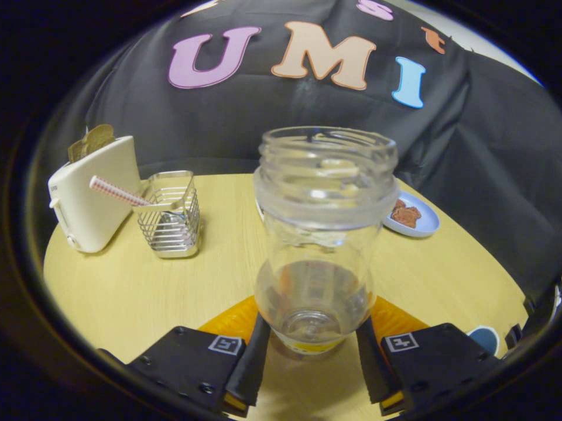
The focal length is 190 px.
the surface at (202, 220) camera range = 30.9cm
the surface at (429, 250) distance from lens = 29.1cm
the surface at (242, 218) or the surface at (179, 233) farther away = the surface at (242, 218)
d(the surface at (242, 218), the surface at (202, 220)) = 7.0cm
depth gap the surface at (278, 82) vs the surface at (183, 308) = 30.9cm
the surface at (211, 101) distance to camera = 48.5cm
